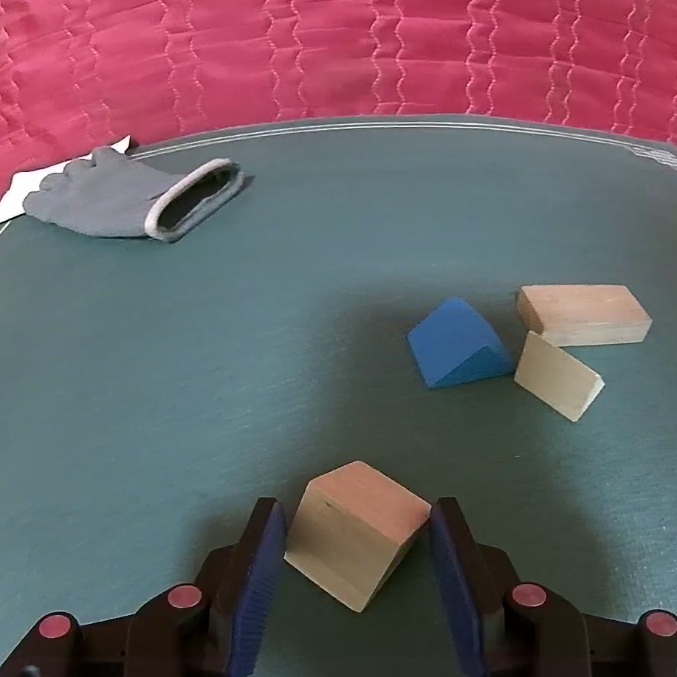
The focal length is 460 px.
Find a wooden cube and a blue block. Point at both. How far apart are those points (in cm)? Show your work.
Wooden cube: at (356, 523), depth ≈ 11.1 cm
Blue block: at (454, 342), depth ≈ 16.7 cm
Difference across the image ≈ 6.2 cm
Depth difference = 16.7 - 11.1 = 5.6 cm
Total distance = √(difference across the image² + depth difference²) = √(6.2² + 5.6²) = 8.4 cm
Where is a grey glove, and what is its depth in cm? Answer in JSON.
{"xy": [105, 196], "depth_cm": 26.0}
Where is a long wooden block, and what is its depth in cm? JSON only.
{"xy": [548, 373], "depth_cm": 15.6}
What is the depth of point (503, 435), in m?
0.156
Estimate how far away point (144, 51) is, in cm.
31.1
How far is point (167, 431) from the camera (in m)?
0.157
